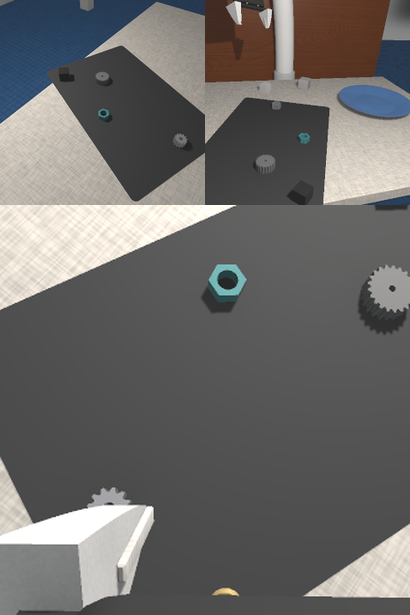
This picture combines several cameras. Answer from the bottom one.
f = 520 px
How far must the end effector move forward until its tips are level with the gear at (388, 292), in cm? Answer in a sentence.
Along where the gripper points, the separation between its tips and the gear at (388, 292) is 30.4 centimetres.
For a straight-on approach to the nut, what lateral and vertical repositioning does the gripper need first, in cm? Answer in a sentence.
In its own frame, the gripper should go toward the nut by 4.5 centimetres left and 5.5 centimetres up.
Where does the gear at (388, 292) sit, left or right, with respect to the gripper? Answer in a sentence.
In this image, the gear at (388, 292) sits on the gripper's right.
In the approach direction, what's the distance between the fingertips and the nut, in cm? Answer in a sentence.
The fingertips would draw level with the nut after a forward move of 29.9 centimetres.
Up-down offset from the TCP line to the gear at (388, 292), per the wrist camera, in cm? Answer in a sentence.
The up/down offset of the gear at (388, 292) from the tool axis, in the gripper frame, is 4.0 centimetres up.
